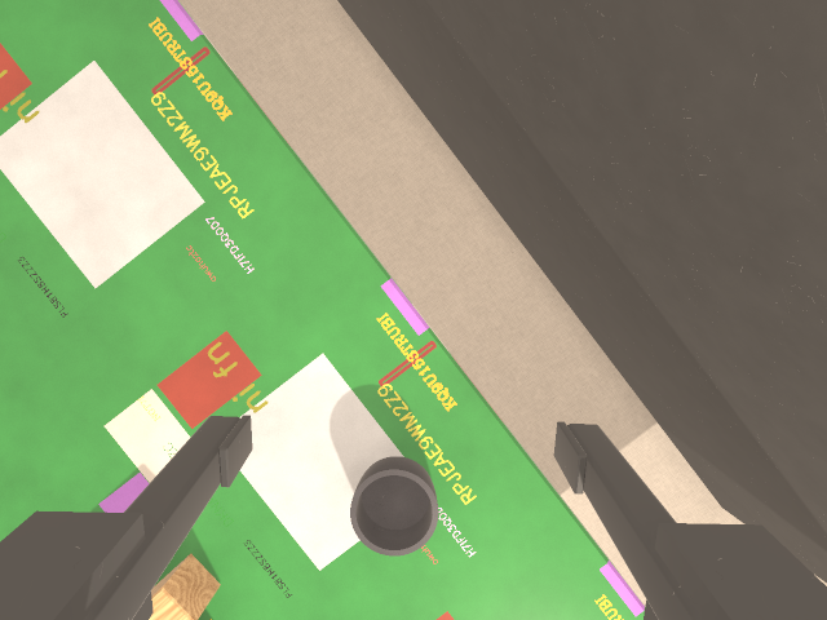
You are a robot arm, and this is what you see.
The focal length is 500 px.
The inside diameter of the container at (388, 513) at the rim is 1.8 inches.
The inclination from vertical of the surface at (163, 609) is 90 degrees.
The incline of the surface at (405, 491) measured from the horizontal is 0 degrees.
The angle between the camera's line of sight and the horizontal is 87 degrees.
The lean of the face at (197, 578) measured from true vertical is 0 degrees.
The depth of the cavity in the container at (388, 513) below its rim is 0.9 inches.
